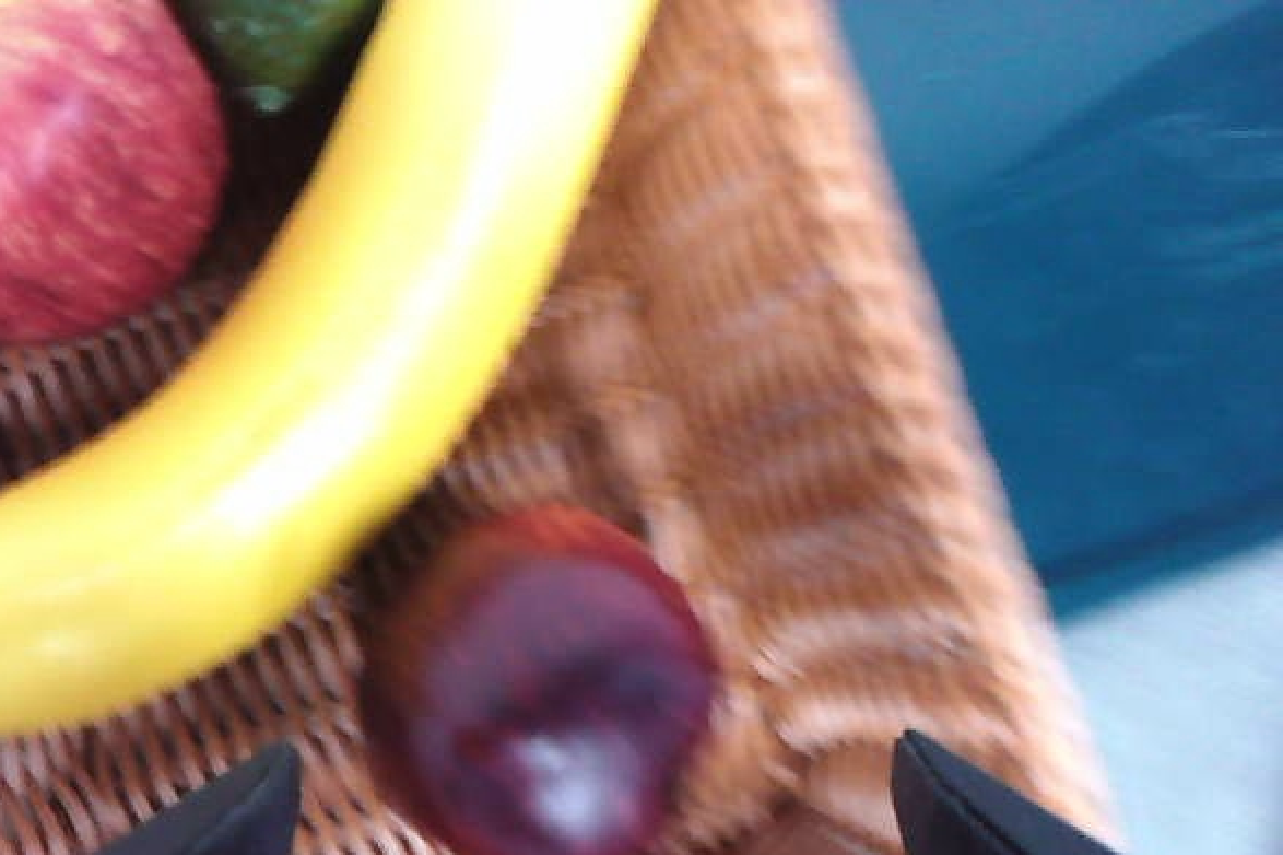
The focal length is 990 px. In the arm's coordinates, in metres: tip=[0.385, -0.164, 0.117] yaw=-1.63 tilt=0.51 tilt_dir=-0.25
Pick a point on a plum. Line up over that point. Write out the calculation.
Plum: at (543, 696)
Spot straight below the gripper: (590, 749)
Offset right in the image ≈ -0.006 m
Offset up in the image ≈ 0.008 m
Image right, in the arm's axes = (cos(yaw), sin(yaw)) = (cos(-1.63), sin(-1.63)) = (-0.059, -0.998)
Image up, in the arm's axes = (-sin(yaw), cos(yaw)) = (0.998, -0.059)
Move = offset right * image right + offset up * image up = -0.006 * (-0.059, -0.998) + 0.008 * (0.998, -0.059) = (0.008, 0.006) m
New position = tip + move = (0.385, -0.164) + (0.008, 0.006) = (0.393, -0.158) m
Distance to move = sqrt(0.008^2 + 0.006^2) = 0.010 m
Lined up before moving (within 0.02 m)? 0.010 < 0.02, so yes
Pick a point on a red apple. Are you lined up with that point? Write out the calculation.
Red apple: at (38, 165)
Spot straight below the gripper: (590, 749)
Offset right in the image ≈ -0.078 m
Offset up in the image ≈ 0.083 m
Image right, in the arm's axes = (cos(yaw), sin(yaw)) = (cos(-1.63), sin(-1.63)) = (-0.059, -0.998)
Image up, in the arm's axes = (-sin(yaw), cos(yaw)) = (0.998, -0.059)
Move = offset right * image right + offset up * image up = -0.078 * (-0.059, -0.998) + 0.083 * (0.998, -0.059) = (0.087, 0.073) m
New position = tip + move = (0.385, -0.164) + (0.087, 0.073) = (0.472, -0.091) m
Distance to move = sqrt(0.087^2 + 0.073^2) = 0.114 m
Lined up (within 0.02 m)? 0.114 >= 0.02, so no
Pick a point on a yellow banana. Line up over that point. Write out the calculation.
Yellow banana: at (254, 462)
Spot straight below the gripper: (590, 749)
Offset right in the image ≈ -0.052 m
Offset up in the image ≈ 0.044 m
Image right, in the arm's axes = (cos(yaw), sin(yaw)) = (cos(-1.63), sin(-1.63)) = (-0.059, -0.998)
Image up, in the arm's axes = (-sin(yaw), cos(yaw)) = (0.998, -0.059)
Move = offset right * image right + offset up * image up = -0.052 * (-0.059, -0.998) + 0.044 * (0.998, -0.059) = (0.047, 0.049) m
New position = tip + move = (0.385, -0.164) + (0.047, 0.049) = (0.432, -0.115) m
Distance to move = sqrt(0.047^2 + 0.049^2) = 0.068 m
Lined up before moving (within 0.02 m)? 0.068 >= 0.02, so no
